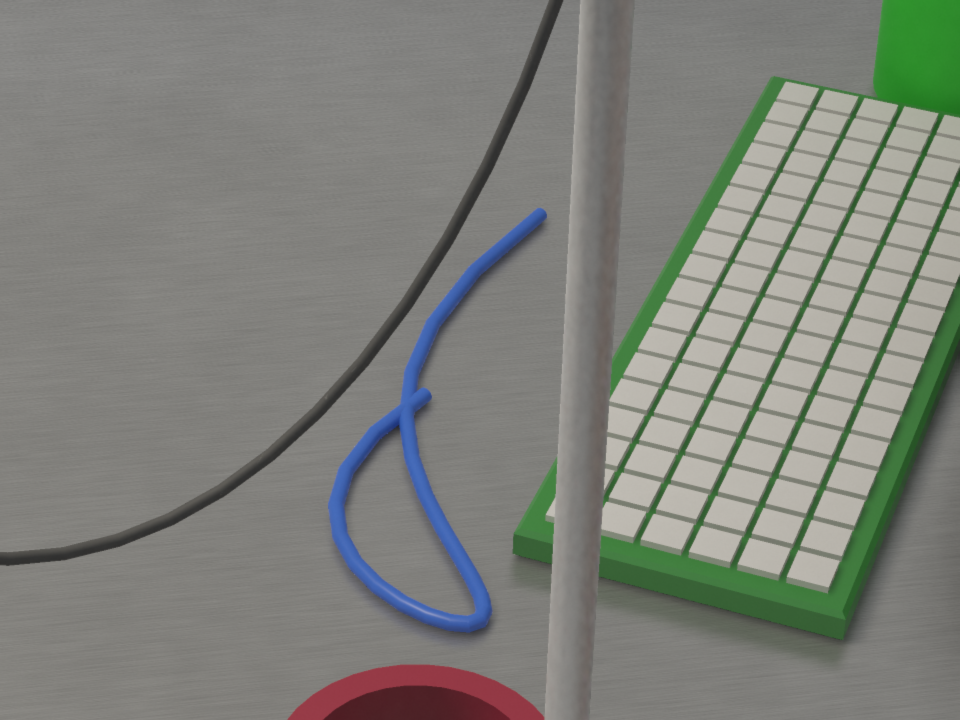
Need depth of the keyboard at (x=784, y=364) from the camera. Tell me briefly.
The depth is 3.9 feet.
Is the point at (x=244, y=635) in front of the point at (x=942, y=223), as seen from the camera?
yes
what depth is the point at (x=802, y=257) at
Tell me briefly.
Looks like 4.1 feet.
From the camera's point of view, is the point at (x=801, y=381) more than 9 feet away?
no
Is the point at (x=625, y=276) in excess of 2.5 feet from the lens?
yes
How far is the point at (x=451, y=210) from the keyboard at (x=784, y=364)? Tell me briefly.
About 0.6 feet apart.
